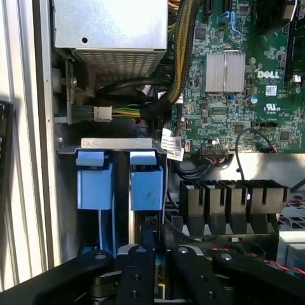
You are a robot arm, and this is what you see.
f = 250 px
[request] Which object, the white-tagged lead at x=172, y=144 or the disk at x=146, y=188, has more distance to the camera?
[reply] The white-tagged lead.
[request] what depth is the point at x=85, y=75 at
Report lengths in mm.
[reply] 177 mm.
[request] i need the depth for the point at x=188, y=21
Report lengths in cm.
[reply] 20.2 cm.
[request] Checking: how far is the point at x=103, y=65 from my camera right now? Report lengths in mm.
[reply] 179 mm.
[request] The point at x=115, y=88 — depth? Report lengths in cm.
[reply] 21.0 cm.
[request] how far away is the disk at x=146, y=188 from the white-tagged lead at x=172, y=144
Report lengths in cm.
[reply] 8.5 cm.
